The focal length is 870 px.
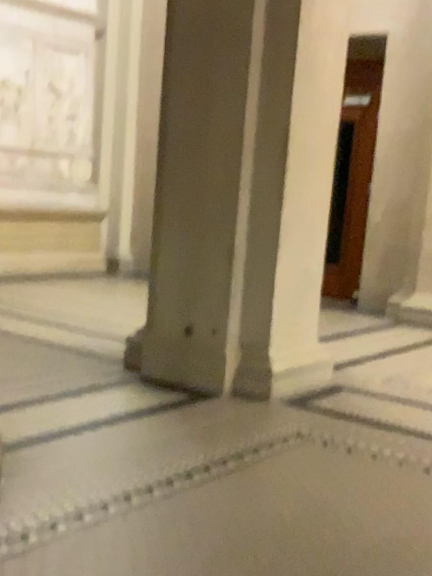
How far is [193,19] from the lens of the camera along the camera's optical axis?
4.89 meters

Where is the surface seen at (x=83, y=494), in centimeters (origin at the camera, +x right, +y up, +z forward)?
(-47, -74, 307)

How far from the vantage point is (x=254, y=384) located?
4.80 m

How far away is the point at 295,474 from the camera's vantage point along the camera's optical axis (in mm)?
3460

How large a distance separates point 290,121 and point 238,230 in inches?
26.0

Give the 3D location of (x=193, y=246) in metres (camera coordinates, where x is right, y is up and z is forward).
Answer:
(-0.13, 0.23, 4.97)

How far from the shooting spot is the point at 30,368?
482 centimetres

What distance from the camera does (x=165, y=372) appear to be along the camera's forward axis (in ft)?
16.2

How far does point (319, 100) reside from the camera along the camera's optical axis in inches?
195

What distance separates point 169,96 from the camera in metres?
5.02

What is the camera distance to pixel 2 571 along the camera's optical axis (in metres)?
2.45

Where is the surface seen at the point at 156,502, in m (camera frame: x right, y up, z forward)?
(-0.21, -0.76, 3.05)

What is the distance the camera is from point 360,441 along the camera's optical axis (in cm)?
397
